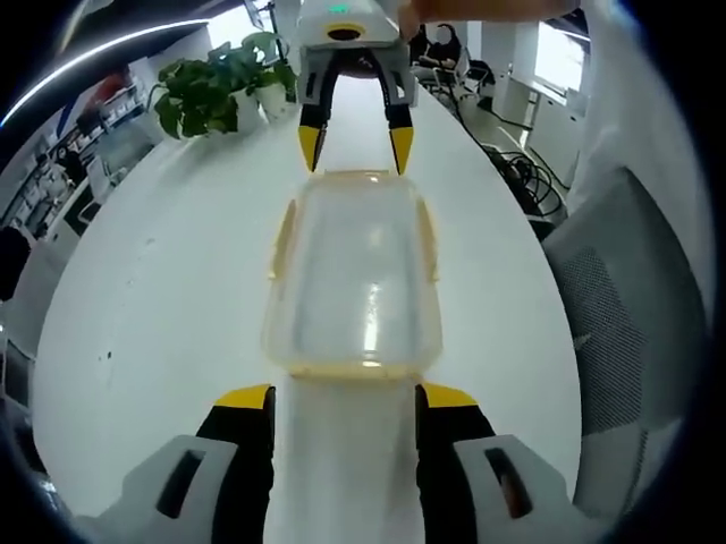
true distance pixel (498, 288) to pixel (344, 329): 6.5 inches
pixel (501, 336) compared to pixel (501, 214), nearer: Pixel (501, 336)
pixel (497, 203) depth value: 11.6 inches
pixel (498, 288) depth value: 8.8 inches
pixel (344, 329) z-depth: 8.4 inches
